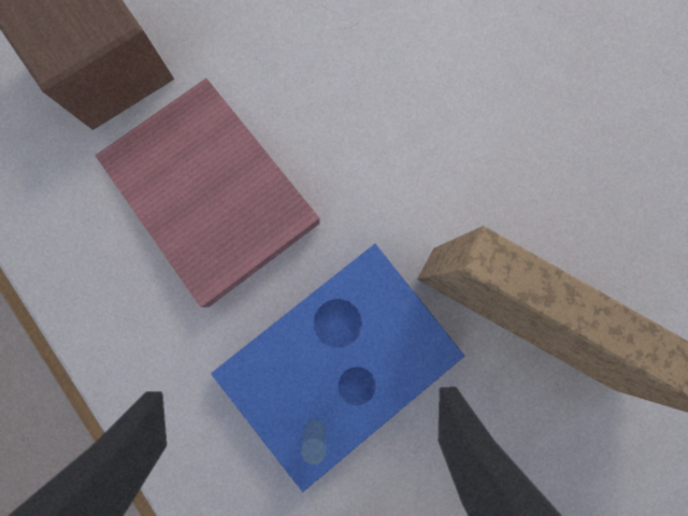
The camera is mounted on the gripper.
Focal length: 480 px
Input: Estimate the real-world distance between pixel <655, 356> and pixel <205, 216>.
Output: Around 15.8 cm
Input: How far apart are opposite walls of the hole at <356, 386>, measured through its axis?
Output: Around 1.4 cm
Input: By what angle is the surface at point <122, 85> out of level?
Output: Around 90°
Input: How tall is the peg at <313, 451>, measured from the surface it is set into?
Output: Around 2.7 cm
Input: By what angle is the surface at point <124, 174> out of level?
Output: Around 11°
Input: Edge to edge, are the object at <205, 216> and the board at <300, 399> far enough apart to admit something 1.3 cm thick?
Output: Yes
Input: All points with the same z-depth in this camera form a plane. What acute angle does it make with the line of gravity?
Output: Around 84°
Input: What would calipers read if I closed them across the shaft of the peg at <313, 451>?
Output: Around 0.8 cm
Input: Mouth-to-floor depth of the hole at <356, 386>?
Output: Around 0.7 cm
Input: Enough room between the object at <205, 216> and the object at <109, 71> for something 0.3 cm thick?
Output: Yes
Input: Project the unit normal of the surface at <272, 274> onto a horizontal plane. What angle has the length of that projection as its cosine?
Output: Around 90°
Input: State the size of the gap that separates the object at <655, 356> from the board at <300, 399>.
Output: Around 0.6 cm
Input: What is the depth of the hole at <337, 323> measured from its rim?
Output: Around 0.8 cm
